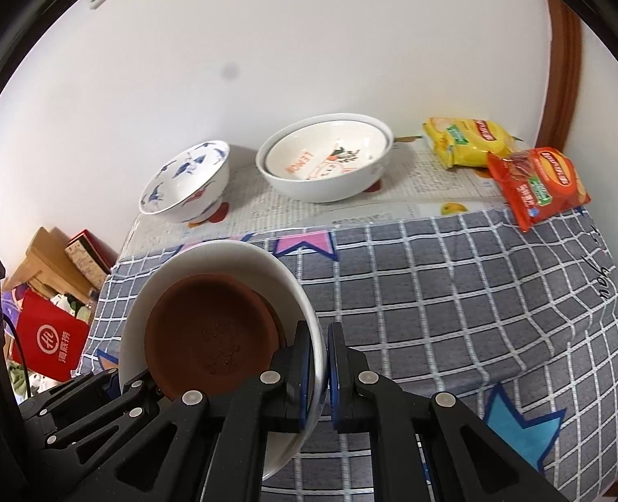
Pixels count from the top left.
1. Say the depth of the point at column 138, row 352. [cm] Round it.
12
2. Say the depth of the point at column 287, row 118. [cm] Round it.
40
3. Say the depth of the point at column 409, row 313. [cm] Round it.
23
4. Say the depth of the point at column 451, row 189. [cm] Round it.
31
